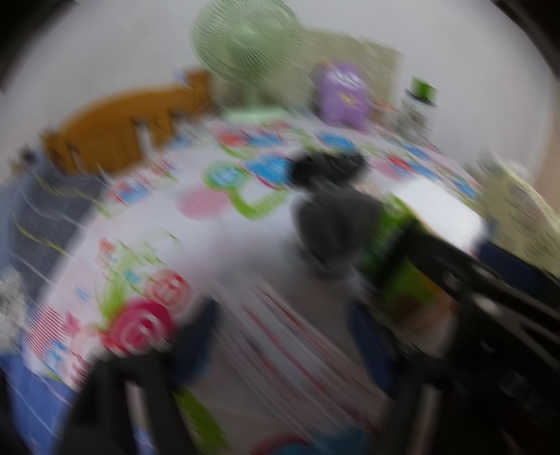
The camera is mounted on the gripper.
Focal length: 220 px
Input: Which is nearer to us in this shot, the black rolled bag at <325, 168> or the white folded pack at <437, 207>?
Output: white folded pack
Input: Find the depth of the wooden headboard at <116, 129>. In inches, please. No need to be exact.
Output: 21
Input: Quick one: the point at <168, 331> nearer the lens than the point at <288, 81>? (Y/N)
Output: Y
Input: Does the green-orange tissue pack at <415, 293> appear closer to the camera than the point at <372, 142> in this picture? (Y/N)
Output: Y
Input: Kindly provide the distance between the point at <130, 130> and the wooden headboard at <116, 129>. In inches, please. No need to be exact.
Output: 3
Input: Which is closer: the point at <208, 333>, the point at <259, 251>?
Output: point at <208, 333>
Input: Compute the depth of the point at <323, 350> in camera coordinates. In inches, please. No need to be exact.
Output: 4
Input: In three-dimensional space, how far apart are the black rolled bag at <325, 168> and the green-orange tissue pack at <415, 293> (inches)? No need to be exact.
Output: 6
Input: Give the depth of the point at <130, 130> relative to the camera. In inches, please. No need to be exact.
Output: 21
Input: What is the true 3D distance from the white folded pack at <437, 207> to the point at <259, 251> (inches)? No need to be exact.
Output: 6
